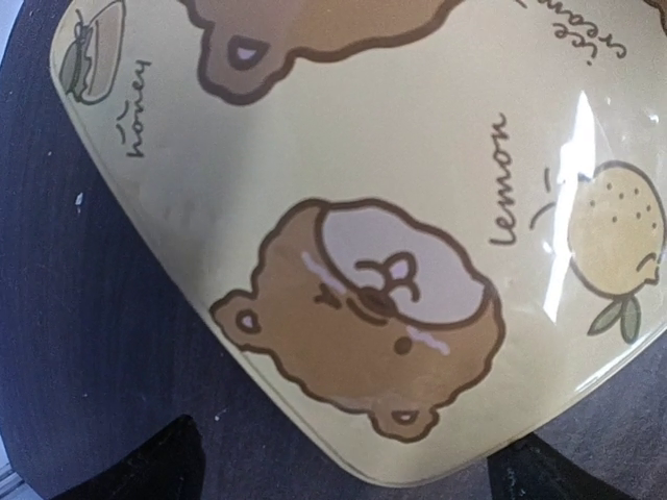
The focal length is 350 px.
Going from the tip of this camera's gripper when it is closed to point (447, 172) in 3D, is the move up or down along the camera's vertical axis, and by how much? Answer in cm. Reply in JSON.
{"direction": "up", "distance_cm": 7.1}

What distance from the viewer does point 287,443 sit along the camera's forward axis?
0.151m

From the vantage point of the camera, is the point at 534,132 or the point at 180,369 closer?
the point at 534,132

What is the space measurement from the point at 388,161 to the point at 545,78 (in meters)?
0.043

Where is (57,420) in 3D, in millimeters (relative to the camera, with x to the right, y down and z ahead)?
(-224, 126, 194)

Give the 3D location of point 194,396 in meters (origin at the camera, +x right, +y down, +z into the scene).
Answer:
(-0.075, 0.069, 0.158)

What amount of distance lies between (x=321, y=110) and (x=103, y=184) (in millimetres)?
151

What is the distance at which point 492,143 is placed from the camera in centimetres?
6.6

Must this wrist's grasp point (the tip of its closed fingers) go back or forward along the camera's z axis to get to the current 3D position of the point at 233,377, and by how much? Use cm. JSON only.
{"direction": "forward", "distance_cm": 5.8}

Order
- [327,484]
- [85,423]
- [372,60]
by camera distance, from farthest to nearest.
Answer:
[85,423]
[327,484]
[372,60]

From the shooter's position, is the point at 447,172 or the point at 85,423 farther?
the point at 85,423

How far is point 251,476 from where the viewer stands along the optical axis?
15.9 cm

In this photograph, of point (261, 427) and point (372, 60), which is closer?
point (372, 60)

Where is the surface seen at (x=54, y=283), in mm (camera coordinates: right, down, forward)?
(-183, 15, 171)

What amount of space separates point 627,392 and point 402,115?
0.159 m

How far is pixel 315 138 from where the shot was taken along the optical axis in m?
0.067

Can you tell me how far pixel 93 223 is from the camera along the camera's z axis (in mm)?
158

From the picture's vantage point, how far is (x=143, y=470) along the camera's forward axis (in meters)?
0.061

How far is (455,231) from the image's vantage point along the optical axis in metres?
0.067

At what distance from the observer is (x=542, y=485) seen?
0.062 meters

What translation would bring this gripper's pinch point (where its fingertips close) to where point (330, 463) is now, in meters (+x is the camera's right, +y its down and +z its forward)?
(-0.007, 0.043, 0.056)

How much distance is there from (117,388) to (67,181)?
0.414 ft

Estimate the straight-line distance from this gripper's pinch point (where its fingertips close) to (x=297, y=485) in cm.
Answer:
9.1

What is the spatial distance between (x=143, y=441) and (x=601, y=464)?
0.259m

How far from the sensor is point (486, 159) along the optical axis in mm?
66

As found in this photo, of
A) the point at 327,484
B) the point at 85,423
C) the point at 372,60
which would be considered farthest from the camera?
the point at 85,423
